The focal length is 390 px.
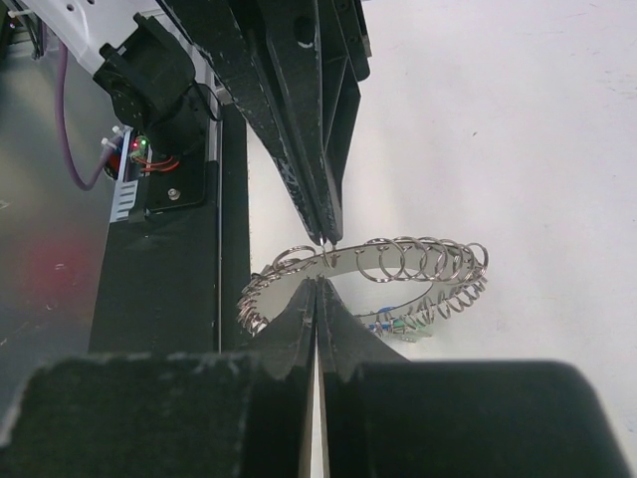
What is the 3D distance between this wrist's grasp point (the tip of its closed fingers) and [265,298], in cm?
7.1

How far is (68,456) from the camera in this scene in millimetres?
29

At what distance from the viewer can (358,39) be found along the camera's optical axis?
0.172 meters

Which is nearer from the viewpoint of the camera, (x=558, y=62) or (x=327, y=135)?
(x=327, y=135)

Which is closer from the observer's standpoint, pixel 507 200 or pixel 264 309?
pixel 264 309

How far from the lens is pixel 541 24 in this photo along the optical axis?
520 mm

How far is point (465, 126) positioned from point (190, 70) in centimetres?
31.4

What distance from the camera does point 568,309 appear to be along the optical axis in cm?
35.2

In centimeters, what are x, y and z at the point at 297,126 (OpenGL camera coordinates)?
(-0.9, 4.4, -14.7)

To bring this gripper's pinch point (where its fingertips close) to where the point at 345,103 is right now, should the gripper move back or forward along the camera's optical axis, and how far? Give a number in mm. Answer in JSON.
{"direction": "forward", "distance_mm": 32}

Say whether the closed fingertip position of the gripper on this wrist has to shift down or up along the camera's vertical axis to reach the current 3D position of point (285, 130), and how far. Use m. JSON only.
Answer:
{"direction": "up", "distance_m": 0.061}

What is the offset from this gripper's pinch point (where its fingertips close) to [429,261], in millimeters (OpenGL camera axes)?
(56, 9, -42)

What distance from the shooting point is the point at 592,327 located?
34.3cm

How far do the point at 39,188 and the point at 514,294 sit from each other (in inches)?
22.27

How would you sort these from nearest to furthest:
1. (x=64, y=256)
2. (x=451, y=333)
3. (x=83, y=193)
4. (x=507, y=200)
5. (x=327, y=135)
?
(x=327, y=135)
(x=451, y=333)
(x=507, y=200)
(x=64, y=256)
(x=83, y=193)

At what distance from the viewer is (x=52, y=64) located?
1.989 ft

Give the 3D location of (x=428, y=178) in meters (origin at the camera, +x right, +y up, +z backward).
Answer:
(0.121, 0.073, -0.432)

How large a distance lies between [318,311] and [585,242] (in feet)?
1.223

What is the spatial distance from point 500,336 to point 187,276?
0.310m

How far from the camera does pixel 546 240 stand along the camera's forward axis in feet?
1.254

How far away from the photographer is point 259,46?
137mm

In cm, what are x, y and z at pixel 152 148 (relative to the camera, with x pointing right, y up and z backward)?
(-20.3, 11.6, -46.9)

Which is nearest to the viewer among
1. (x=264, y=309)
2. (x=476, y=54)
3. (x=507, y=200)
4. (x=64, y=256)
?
(x=264, y=309)

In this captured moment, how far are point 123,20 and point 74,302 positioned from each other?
285mm

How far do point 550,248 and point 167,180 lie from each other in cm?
42.4

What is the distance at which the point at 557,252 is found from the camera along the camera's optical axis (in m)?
0.376

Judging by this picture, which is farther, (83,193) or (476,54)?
(476,54)
